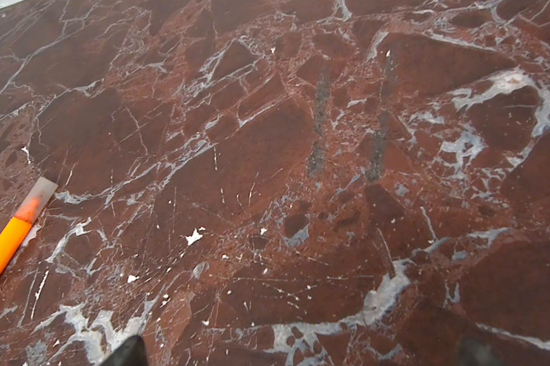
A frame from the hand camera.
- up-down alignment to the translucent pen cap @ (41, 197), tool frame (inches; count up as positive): -3
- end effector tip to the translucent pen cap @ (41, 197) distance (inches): 12
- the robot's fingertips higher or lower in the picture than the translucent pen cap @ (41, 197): lower
